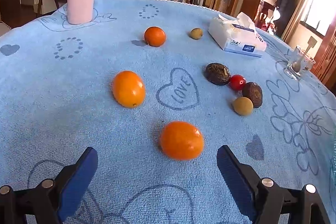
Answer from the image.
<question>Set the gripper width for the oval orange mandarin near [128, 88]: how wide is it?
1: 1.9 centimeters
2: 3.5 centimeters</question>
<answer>2: 3.5 centimeters</answer>
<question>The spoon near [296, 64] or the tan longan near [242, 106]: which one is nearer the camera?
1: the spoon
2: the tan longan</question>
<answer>2: the tan longan</answer>
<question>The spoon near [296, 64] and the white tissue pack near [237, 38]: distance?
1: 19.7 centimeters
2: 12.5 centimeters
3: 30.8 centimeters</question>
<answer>1: 19.7 centimeters</answer>
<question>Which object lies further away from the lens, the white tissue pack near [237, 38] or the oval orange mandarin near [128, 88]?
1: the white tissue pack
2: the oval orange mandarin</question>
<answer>1: the white tissue pack</answer>
